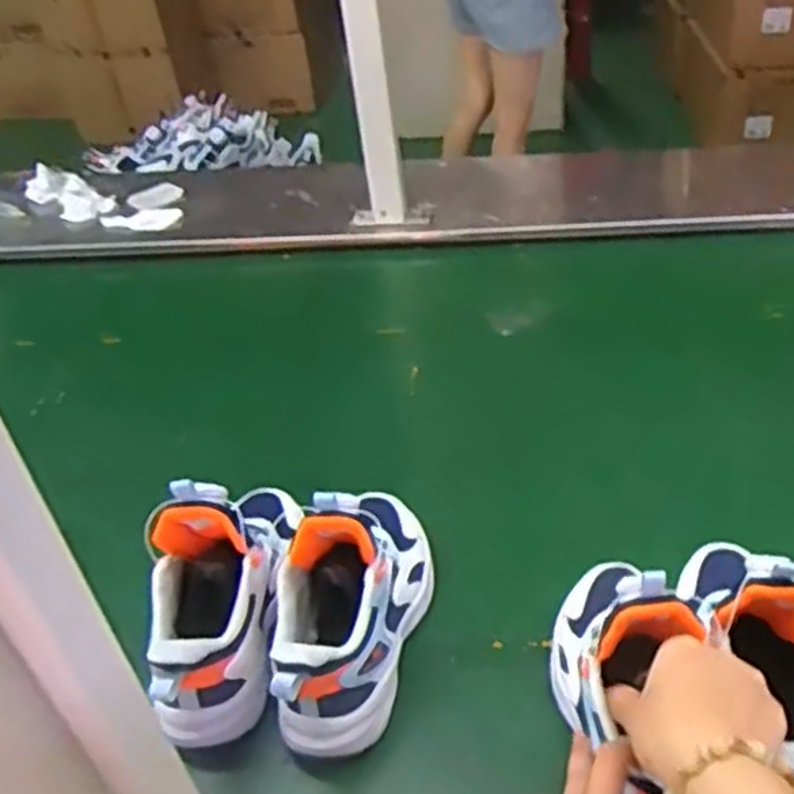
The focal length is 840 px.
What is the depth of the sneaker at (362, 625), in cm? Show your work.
Opposite edges: (365, 492), (336, 760)
Actual size across the line of sight ≈ 18.8 cm
Apparent size = √((365 − 336)² + (760 − 492)²) = 270 px
Distance from the camera = focal length × actual size / apparent size = 840 × 18.8 / 270 = 58.5 cm
